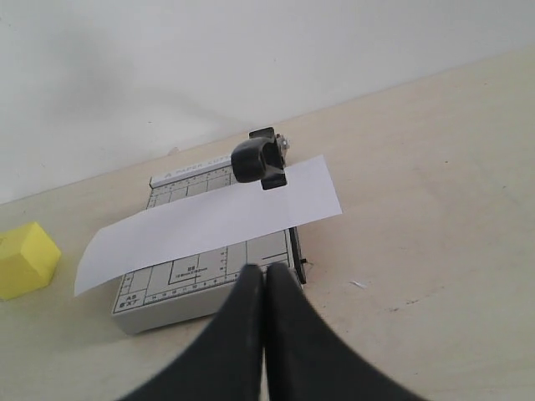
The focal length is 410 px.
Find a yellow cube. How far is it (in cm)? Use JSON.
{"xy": [30, 255], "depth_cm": 50.1}
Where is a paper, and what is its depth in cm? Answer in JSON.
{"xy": [236, 213], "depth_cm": 44.7}
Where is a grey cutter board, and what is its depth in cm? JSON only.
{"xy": [185, 288], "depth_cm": 38.0}
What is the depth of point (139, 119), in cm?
67.1
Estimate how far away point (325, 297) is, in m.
0.369
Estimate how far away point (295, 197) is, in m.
0.435
